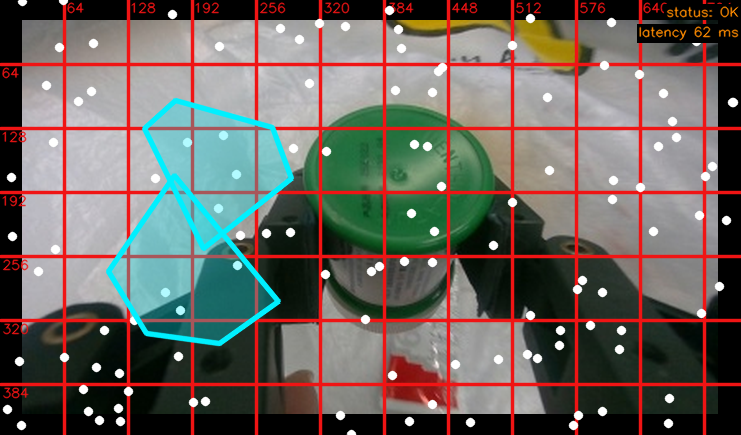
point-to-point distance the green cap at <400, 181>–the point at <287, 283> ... 0.03 m
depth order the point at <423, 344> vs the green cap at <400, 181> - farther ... the point at <423, 344>
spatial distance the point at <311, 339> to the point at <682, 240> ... 0.20 m
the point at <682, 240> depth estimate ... 0.19 m
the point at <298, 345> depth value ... 0.15 m
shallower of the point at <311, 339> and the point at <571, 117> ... the point at <311, 339>
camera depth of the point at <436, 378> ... 0.14 m
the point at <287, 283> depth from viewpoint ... 0.07 m
